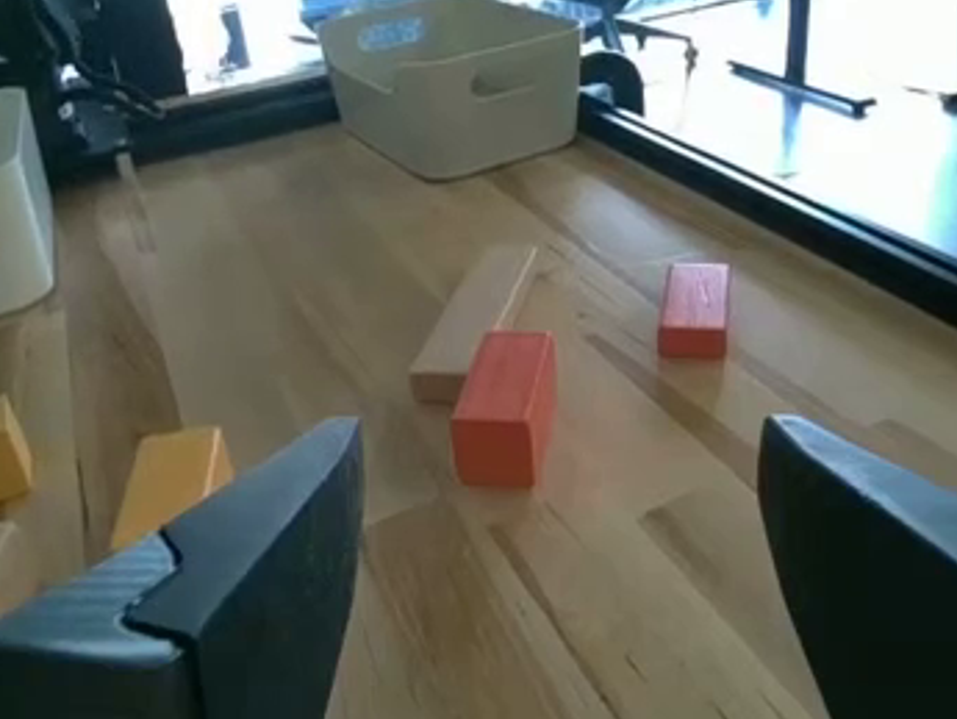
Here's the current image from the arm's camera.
What depth does the camera see the red block at (503, 423) at? (in metres) Answer: 0.322 m.
what sideways move puts the gripper in line with the red block at (503, 423)? (in metres) Answer: My estimate is 0.005 m to the left.
